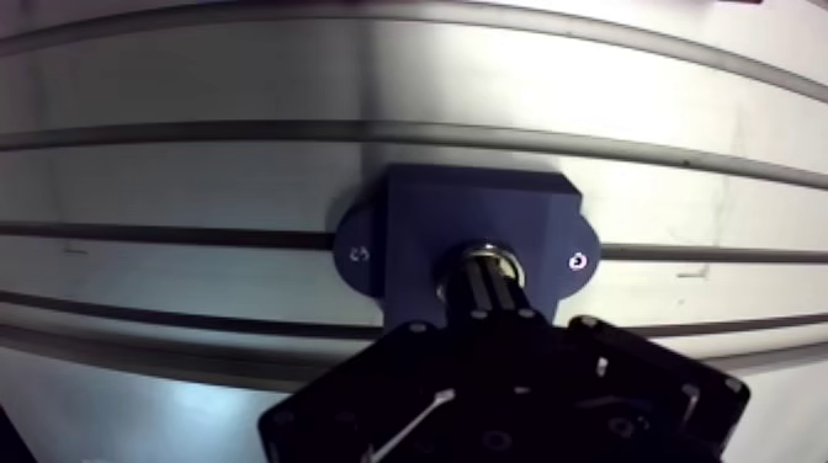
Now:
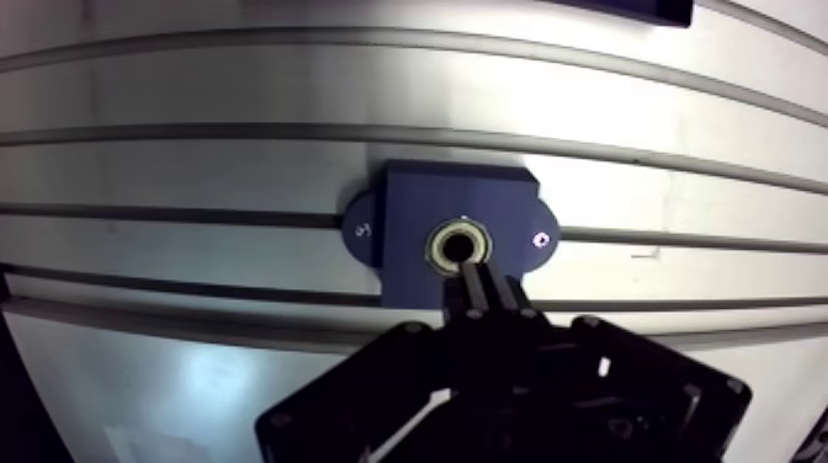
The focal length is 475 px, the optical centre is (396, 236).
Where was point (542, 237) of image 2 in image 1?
[579, 257]
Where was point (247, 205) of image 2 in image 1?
[217, 221]
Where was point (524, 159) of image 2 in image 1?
[559, 163]
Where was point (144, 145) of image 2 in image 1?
[96, 151]
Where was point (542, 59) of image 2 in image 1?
[582, 38]
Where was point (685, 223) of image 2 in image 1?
[738, 236]
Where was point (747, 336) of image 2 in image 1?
[790, 357]
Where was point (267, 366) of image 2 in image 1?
[248, 405]
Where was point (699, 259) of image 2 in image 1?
[749, 275]
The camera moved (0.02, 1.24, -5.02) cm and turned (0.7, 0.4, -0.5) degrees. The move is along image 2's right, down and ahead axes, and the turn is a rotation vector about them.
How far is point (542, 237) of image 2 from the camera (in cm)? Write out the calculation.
Match in image 1: (579, 257)
Lens distortion: too large to triangulate
Depth ≈ 25.2 cm
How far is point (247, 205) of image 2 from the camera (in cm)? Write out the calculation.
Match in image 1: (217, 221)
Lens distortion: too large to triangulate
Depth ≈ 25.2 cm
